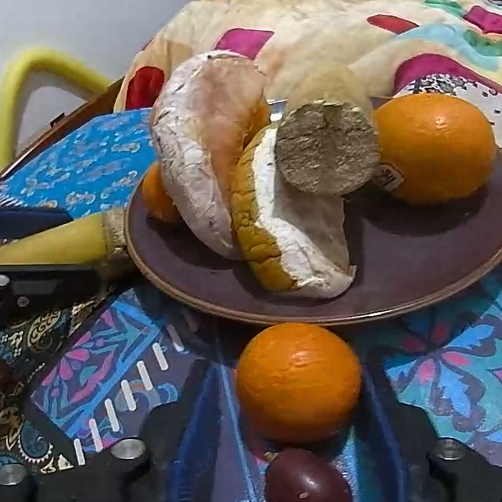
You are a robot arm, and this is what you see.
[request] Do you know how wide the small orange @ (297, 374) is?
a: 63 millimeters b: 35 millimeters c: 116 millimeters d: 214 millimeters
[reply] b
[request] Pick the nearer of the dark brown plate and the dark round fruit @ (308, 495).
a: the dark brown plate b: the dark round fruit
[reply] b
